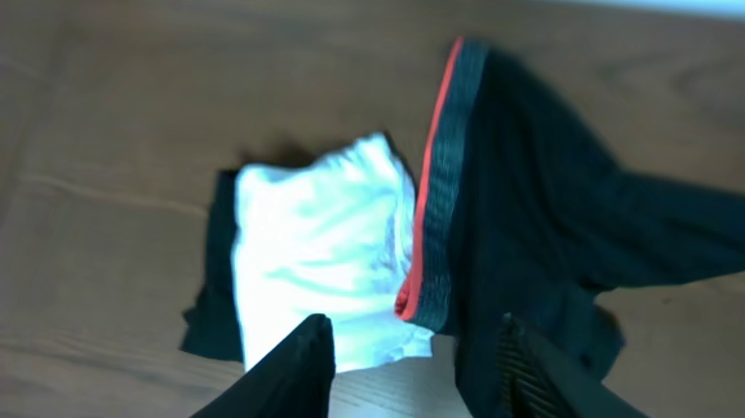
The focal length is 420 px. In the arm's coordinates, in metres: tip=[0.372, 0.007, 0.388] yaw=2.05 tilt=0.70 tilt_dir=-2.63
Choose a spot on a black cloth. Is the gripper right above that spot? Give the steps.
Black cloth: at (546, 228)
Going straight down, the gripper lands at: (421, 298)
Error right in the image ~ 0.140 m
Error up in the image ~ 0.076 m
Image right, in the arm's axes = (cos(yaw), sin(yaw)) = (cos(2.05), sin(2.05)) = (-0.461, 0.887)
Image up, in the arm's axes = (-sin(yaw), cos(yaw)) = (-0.887, -0.461)
Move = error right * image right + error up * image up = 0.140 * (-0.461, 0.887) + 0.076 * (-0.887, -0.461) = (-0.132, 0.089) m
Target = tip + move = (0.372, 0.007) + (-0.132, 0.089) = (0.240, 0.096) m
Distance to move = sqrt((-0.132)**2 + 0.089**2) = 0.159 m
Lined up (within 0.02 m)? 0.159 >= 0.02, so no
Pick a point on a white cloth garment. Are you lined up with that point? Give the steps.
White cloth garment: at (323, 248)
Going straight down, the gripper lands at: (421, 298)
Error right in the image ~ -0.099 m
Error up in the image ~ 0.048 m
Image right, in the arm's axes = (cos(yaw), sin(yaw)) = (cos(2.05), sin(2.05)) = (-0.461, 0.887)
Image up, in the arm's axes = (-sin(yaw), cos(yaw)) = (-0.887, -0.461)
Move = error right * image right + error up * image up = -0.099 * (-0.461, 0.887) + 0.048 * (-0.887, -0.461) = (0.003, -0.110) m
Target = tip + move = (0.372, 0.007) + (0.003, -0.110) = (0.375, -0.103) m
Distance to move = sqrt(0.003**2 + (-0.110)**2) = 0.110 m
Lined up (within 0.02 m)? 0.110 >= 0.02, so no
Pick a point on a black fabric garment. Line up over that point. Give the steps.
Black fabric garment: at (213, 332)
Going straight down, the gripper lands at: (421, 298)
Error right in the image ~ -0.211 m
Error up in the image ~ -0.037 m
Image right, in the arm's axes = (cos(yaw), sin(yaw)) = (cos(2.05), sin(2.05)) = (-0.461, 0.887)
Image up, in the arm's axes = (-sin(yaw), cos(yaw)) = (-0.887, -0.461)
Move = error right * image right + error up * image up = -0.211 * (-0.461, 0.887) + (-0.037) * (-0.887, -0.461) = (0.130, -0.170) m
Target = tip + move = (0.372, 0.007) + (0.130, -0.170) = (0.502, -0.163) m
Distance to move = sqrt(0.130**2 + (-0.170)**2) = 0.214 m
Lined up to begin with (within 0.02 m)? 0.214 >= 0.02, so no
